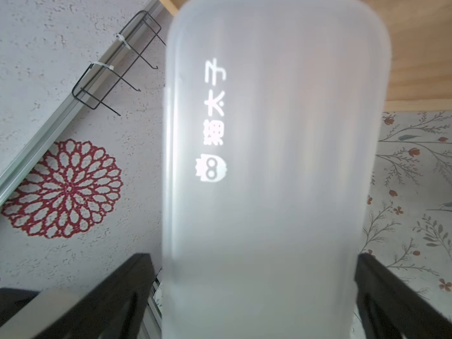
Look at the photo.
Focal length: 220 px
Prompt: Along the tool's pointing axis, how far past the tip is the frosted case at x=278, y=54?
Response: ~1.8cm.

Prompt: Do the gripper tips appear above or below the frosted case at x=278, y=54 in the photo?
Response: Below.

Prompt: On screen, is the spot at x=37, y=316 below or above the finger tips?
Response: Below.

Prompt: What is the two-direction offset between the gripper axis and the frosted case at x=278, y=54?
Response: Right 0.9cm / up 8.0cm.

